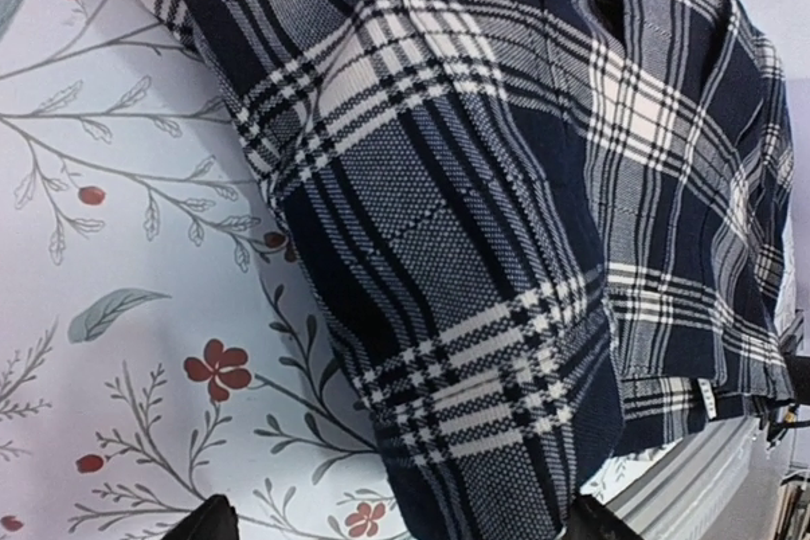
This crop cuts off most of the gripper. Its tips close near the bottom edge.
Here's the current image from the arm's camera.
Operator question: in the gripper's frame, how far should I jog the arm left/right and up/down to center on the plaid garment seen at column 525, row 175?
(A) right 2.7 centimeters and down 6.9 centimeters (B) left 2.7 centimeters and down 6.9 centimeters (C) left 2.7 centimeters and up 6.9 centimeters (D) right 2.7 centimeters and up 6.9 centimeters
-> D
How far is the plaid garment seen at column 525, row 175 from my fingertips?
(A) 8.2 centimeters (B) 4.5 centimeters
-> A
